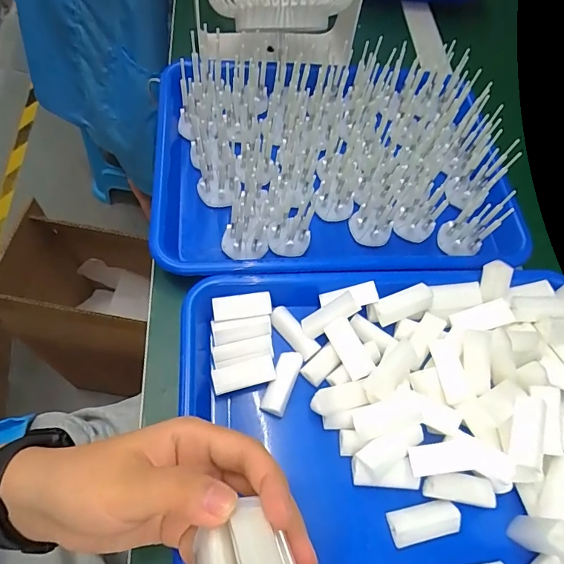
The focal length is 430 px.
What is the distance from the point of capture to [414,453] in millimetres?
288

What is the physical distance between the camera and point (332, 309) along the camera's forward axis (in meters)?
0.33

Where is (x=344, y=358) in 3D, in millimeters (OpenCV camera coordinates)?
(48, 59, 334)

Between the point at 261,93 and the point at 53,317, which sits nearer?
the point at 261,93

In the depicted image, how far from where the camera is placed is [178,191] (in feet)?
1.30

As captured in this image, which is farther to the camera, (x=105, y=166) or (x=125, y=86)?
(x=105, y=166)

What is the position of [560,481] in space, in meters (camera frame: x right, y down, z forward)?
(0.190, 0.136, 0.294)

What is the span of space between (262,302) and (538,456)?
0.21 meters

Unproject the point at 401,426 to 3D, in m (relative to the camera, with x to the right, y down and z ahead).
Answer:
(0.081, 0.098, 0.295)

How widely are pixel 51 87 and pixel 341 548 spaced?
3.673 feet

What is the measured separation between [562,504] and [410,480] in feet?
0.33

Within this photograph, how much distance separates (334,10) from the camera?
16.80 inches

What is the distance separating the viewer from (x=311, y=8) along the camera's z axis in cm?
39.7

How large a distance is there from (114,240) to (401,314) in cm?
54.8

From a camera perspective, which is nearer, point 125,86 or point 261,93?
point 261,93

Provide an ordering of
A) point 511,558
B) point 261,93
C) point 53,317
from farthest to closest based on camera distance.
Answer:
point 53,317 > point 261,93 > point 511,558

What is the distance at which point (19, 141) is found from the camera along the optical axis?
1321 millimetres

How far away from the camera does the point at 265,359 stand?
321mm

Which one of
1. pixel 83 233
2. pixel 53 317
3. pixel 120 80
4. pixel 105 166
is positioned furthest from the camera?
pixel 105 166

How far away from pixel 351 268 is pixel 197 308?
12.7 cm

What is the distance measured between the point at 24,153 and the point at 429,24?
3.985 ft

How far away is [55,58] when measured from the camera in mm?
921

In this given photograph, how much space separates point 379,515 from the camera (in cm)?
29.3
